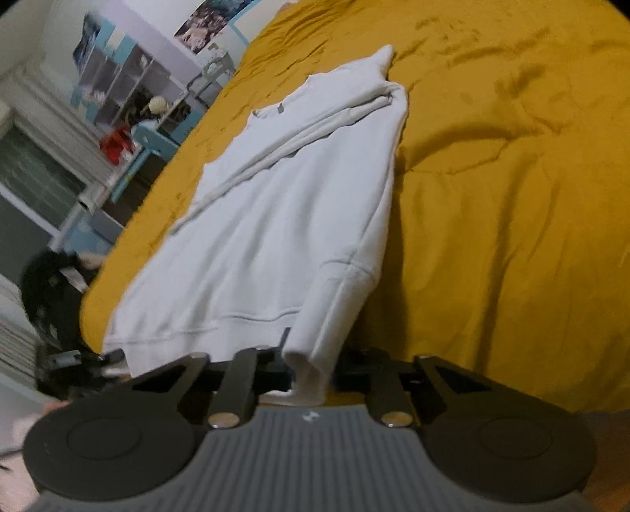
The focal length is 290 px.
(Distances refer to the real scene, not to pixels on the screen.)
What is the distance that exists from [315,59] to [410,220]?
0.85 meters

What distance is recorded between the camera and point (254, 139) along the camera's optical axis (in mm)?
558

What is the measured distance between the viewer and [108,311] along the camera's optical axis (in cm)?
56.4

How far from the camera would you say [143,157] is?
7.275 feet

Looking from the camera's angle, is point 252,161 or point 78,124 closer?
point 252,161

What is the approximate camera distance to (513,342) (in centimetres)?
11.2

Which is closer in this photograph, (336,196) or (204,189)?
(336,196)

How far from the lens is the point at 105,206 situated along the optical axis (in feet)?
7.06

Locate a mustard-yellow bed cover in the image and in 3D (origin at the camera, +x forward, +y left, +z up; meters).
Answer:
(492, 197), at (0.144, -0.101, 0.039)

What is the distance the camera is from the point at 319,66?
0.66 m

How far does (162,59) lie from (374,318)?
2.66m

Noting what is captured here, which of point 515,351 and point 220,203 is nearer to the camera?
point 515,351

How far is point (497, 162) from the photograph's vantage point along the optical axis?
0.16 m

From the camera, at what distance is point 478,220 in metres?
0.14

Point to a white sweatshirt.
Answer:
[283,221]

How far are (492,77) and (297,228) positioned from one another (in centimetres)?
23.5

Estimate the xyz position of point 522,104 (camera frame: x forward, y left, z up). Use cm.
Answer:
(16.5, -16.4, 12.7)

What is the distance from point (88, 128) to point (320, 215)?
3521mm

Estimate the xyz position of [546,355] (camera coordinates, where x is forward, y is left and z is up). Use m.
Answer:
(0.100, -0.106, -0.041)
